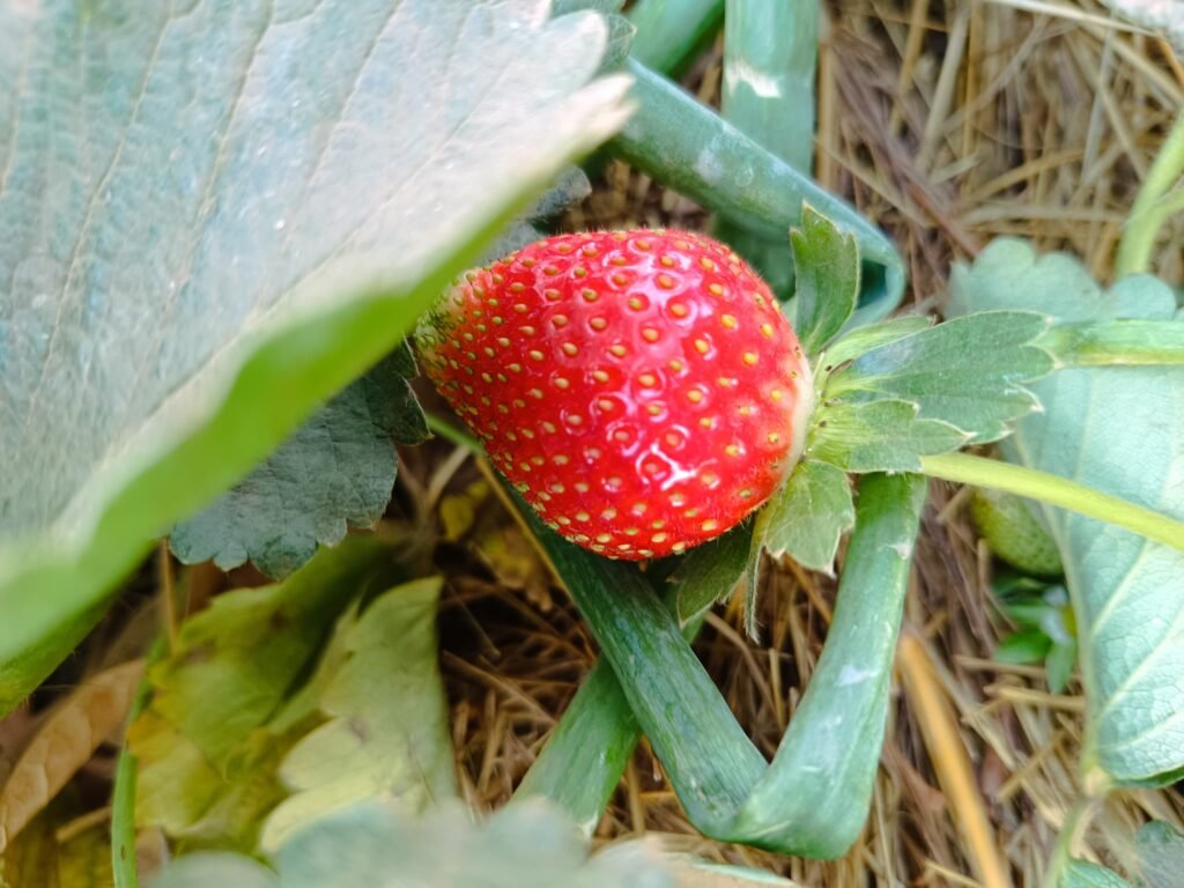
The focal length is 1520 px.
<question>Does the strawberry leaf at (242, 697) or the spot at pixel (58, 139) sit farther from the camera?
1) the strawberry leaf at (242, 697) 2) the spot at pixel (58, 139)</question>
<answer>1</answer>
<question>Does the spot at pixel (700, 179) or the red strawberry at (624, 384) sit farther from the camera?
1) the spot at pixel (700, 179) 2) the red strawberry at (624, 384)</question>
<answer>1</answer>
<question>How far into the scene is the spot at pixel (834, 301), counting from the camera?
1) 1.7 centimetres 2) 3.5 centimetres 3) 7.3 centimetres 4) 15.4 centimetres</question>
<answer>4</answer>
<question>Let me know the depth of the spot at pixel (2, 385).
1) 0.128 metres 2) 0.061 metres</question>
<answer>1</answer>
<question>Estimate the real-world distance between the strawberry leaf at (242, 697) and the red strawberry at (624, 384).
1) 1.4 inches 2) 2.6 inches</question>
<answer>2</answer>
